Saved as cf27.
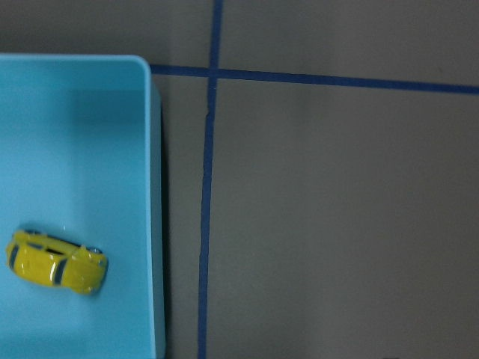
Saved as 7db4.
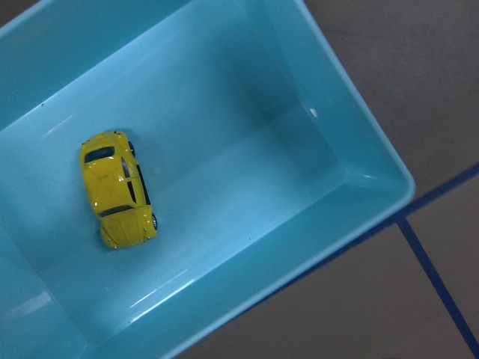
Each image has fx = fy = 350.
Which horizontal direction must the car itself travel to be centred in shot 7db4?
right

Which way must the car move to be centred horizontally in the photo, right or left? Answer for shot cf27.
right

